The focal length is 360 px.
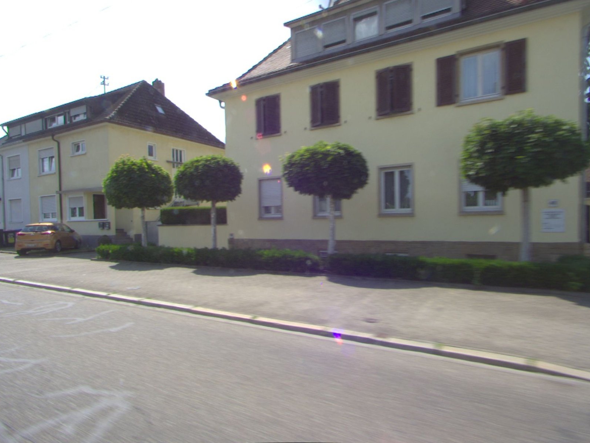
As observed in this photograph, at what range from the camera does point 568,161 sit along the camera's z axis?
6.93 m

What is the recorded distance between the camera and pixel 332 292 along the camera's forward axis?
7494mm

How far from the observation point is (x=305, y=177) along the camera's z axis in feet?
32.5

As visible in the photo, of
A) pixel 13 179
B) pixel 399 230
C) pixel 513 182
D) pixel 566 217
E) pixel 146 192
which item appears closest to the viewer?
pixel 513 182

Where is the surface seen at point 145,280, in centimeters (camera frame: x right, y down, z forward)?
(-395, 150, 956)

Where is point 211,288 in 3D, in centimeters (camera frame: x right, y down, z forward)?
(-193, 149, 839)

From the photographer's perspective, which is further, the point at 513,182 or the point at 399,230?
the point at 399,230

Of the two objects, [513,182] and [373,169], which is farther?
[373,169]

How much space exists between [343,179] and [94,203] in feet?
57.5

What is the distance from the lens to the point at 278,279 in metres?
9.34

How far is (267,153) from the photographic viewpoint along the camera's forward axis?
47.4 feet

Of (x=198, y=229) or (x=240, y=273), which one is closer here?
(x=240, y=273)

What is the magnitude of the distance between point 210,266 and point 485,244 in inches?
327

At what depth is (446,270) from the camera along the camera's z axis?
7852mm

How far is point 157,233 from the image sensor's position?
2038cm

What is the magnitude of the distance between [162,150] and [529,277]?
2124cm

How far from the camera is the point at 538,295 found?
6912mm

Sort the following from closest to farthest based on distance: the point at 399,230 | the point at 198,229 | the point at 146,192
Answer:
the point at 399,230 → the point at 146,192 → the point at 198,229

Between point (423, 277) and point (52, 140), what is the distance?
24.3 meters

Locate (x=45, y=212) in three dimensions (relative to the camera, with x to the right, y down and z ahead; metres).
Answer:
(-16.33, -0.54, 23.80)

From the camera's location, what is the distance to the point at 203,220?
16490 mm

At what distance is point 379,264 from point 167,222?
12.4m

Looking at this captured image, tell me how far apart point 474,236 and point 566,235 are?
2183 mm
